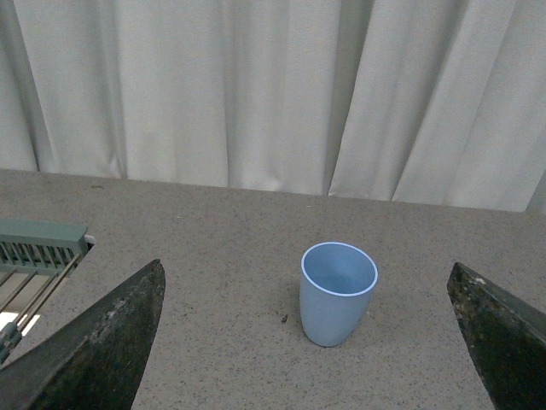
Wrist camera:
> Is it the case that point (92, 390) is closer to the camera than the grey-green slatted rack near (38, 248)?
Yes.
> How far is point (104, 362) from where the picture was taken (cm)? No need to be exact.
About 7 cm.
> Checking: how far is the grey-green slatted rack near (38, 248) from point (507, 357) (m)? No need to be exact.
About 0.59 m.
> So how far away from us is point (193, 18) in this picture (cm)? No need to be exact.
About 52 cm.
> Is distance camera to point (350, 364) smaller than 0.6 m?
Yes.
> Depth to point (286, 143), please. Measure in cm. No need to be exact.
About 63 cm.
